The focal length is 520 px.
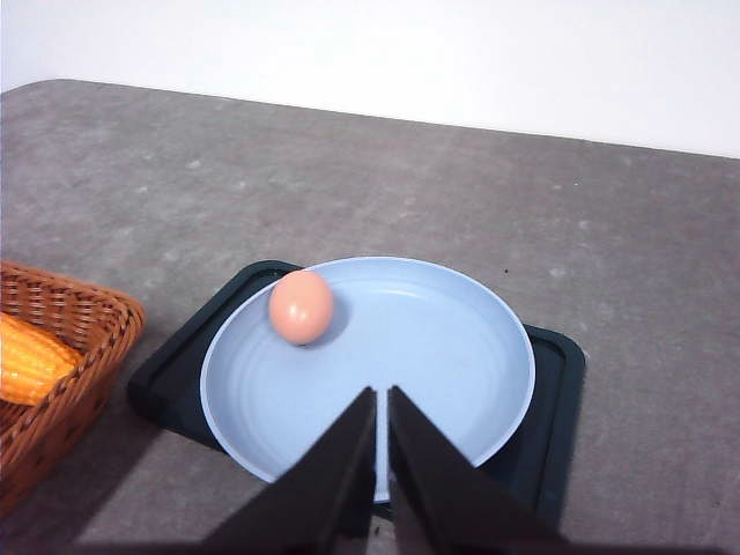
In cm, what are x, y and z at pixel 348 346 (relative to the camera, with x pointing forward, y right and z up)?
(35.5, -2.1, -4.8)

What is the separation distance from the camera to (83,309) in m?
0.323

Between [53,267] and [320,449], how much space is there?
0.444 m

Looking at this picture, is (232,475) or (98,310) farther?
(98,310)

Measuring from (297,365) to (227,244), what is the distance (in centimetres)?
17.4

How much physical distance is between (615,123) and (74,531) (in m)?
0.632

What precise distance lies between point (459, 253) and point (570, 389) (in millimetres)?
163

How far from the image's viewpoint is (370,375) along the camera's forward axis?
1.101 feet

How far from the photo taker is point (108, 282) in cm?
42.8

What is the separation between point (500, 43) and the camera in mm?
604

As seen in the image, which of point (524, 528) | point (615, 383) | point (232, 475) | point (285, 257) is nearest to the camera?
point (524, 528)

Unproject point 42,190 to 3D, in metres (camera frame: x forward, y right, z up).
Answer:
(0.553, -0.356, 0.091)

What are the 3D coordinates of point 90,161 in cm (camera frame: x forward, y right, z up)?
(60.6, -33.3, 13.2)

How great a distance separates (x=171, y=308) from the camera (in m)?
0.402

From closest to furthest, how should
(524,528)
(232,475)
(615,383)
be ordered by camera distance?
(524,528), (232,475), (615,383)

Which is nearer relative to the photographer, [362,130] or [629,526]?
[629,526]

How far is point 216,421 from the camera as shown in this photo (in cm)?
28.2

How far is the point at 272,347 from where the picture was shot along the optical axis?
35.2 centimetres

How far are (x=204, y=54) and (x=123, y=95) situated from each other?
0.146m

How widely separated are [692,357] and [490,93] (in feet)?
1.331

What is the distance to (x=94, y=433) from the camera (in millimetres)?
313

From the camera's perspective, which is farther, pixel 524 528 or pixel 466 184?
pixel 466 184

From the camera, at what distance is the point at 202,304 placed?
1.324 feet
